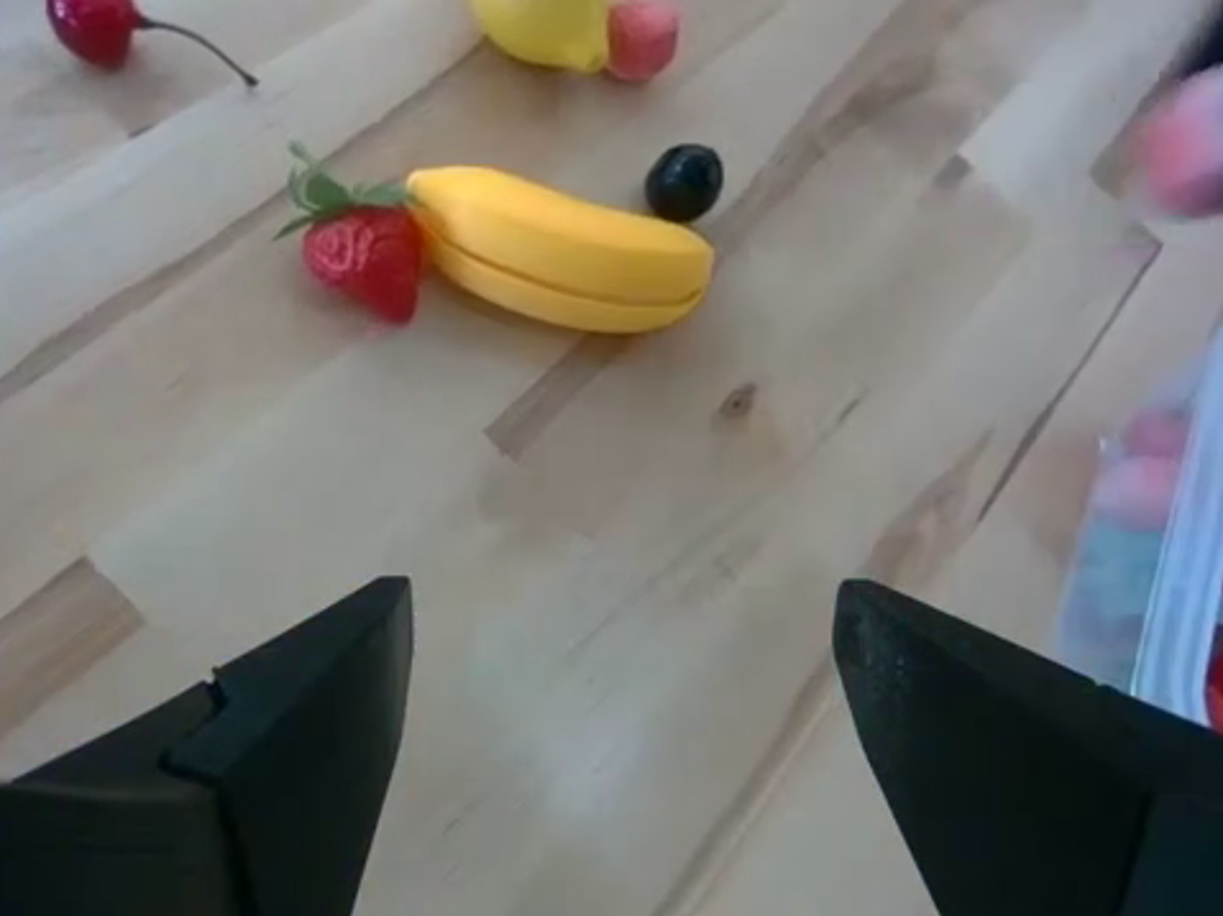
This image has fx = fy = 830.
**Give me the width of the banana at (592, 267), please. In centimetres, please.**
That'd be about 3.4cm.

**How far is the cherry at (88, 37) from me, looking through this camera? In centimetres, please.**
23.0cm from the camera.

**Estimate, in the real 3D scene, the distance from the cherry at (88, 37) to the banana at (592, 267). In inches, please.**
Best guess: 6.1in.

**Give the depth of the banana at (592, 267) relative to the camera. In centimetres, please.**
Approximately 22.8cm.

